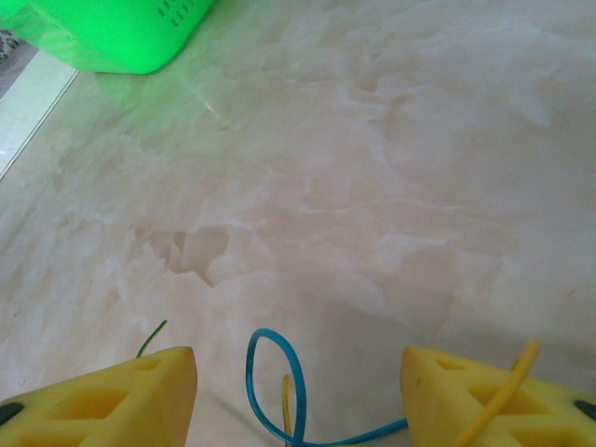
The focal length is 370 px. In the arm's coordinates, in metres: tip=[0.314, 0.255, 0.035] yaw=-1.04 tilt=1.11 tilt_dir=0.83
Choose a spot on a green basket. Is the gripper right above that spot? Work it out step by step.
Green basket: pixel (115, 36)
Where the gripper would land: (340, 381)
Error right in the picture ≈ -0.132 m
Error up in the picture ≈ 0.233 m
Picture right, in the arm's axes = (cos(yaw), sin(yaw)) = (cos(-1.04), sin(-1.04)) = (0.506, -0.862)
Picture up, in the arm's axes = (-sin(yaw), cos(yaw)) = (0.862, 0.506)
Move = error right × picture right + error up × picture up = -0.132 × (0.506, -0.862) + 0.233 × (0.862, 0.506) = (0.134, 0.232) m
New position = tip + move = (0.314, 0.255) + (0.134, 0.232) = (0.448, 0.487) m
Length of the move = √(0.134² + 0.232²) = 0.268 m
Lined up (within 0.02 m)? 0.268 ≥ 0.02, so no
